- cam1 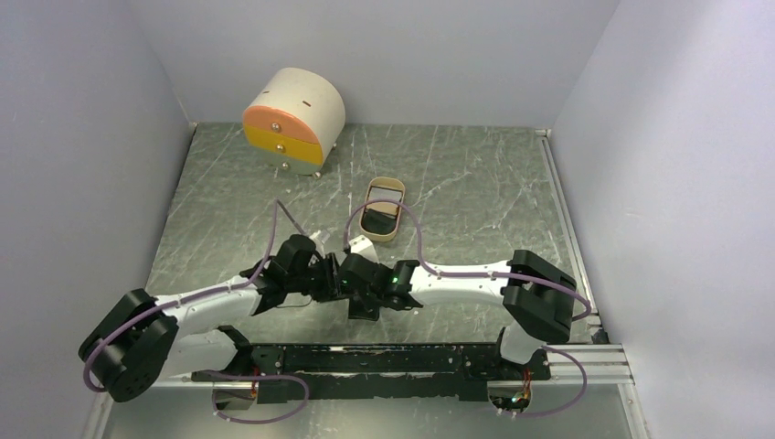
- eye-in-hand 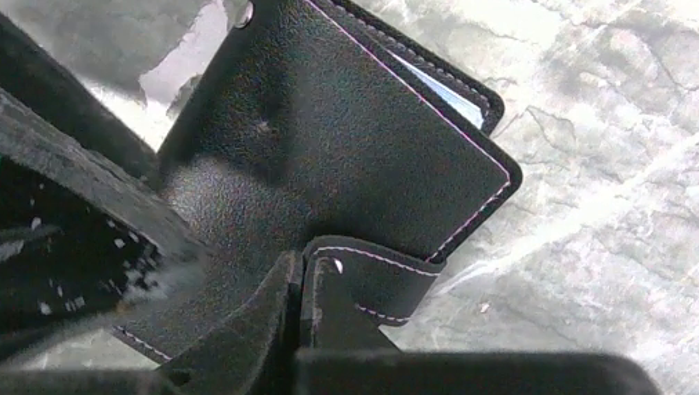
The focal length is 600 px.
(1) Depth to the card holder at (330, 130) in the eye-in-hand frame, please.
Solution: It's roughly 15.3 cm from the lens.
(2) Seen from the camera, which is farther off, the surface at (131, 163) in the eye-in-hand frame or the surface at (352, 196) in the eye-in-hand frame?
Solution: It's the surface at (352, 196) in the eye-in-hand frame.
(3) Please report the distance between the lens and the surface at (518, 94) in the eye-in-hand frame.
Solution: The camera is 16.2 cm from the surface at (518, 94) in the eye-in-hand frame.
